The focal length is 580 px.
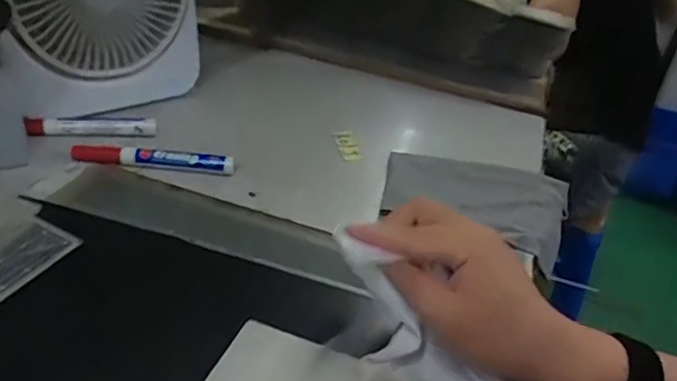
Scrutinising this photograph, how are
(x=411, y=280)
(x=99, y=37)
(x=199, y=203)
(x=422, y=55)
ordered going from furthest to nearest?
(x=422, y=55)
(x=99, y=37)
(x=199, y=203)
(x=411, y=280)

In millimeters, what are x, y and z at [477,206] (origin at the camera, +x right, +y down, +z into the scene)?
(129, 15, 533)

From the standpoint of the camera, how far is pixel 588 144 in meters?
1.237

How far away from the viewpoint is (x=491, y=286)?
33.4cm

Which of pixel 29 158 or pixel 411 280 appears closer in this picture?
pixel 411 280

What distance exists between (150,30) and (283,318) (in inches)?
12.75

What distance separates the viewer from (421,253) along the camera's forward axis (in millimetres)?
356

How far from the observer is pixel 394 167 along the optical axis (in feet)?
1.846

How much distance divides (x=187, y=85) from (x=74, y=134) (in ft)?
0.463

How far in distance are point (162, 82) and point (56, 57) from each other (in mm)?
105

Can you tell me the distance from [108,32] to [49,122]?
0.338ft

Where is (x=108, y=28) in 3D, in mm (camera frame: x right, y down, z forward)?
(-220, -155, 554)

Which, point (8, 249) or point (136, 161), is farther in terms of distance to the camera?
point (136, 161)

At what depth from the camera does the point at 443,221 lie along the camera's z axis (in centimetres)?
36.0

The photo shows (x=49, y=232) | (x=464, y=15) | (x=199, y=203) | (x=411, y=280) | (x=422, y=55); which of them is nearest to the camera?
(x=411, y=280)

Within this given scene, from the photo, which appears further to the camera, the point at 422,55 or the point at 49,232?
the point at 422,55

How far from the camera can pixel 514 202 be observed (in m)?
0.542

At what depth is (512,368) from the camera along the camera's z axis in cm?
34.3

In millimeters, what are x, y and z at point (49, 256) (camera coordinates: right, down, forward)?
(-195, 45, 388)

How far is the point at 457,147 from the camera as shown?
0.820 meters

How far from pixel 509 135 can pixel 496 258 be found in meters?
0.448

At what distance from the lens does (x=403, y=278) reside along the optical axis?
0.361 m

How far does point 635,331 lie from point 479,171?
7.408 ft
